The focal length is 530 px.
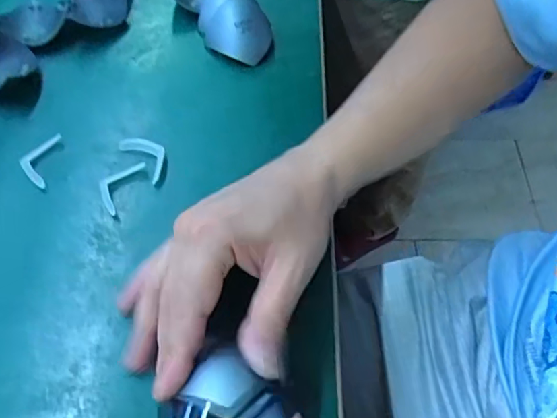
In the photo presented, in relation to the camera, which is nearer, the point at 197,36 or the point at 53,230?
the point at 53,230

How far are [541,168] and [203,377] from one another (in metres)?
1.173

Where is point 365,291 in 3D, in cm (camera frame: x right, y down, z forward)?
(8.4, 8.0, 51.0)

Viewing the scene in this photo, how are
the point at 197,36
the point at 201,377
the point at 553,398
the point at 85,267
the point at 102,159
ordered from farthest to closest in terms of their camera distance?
the point at 197,36
the point at 102,159
the point at 85,267
the point at 553,398
the point at 201,377

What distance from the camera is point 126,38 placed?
0.476 meters

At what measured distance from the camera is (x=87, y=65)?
0.459m

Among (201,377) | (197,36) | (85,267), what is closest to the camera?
(201,377)

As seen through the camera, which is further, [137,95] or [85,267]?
[137,95]

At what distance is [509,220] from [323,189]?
103.3cm

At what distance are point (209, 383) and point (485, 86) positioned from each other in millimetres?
268

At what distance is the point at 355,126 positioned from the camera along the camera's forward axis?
33.3 cm

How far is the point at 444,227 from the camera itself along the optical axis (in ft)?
3.843

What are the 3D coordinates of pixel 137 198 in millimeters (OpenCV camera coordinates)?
(-104, -8, 388)

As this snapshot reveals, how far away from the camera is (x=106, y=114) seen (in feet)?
1.401

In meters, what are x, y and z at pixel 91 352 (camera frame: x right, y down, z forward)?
(-0.116, 0.089, 0.326)

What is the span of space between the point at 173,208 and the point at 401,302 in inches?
9.41

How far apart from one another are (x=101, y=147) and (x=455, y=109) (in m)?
0.265

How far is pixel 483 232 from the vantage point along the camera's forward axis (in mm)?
1184

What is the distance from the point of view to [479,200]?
1.229 meters

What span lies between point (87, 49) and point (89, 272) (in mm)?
219

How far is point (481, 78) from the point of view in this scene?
361 millimetres

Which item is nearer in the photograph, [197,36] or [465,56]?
[465,56]

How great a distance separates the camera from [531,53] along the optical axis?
34.4 centimetres
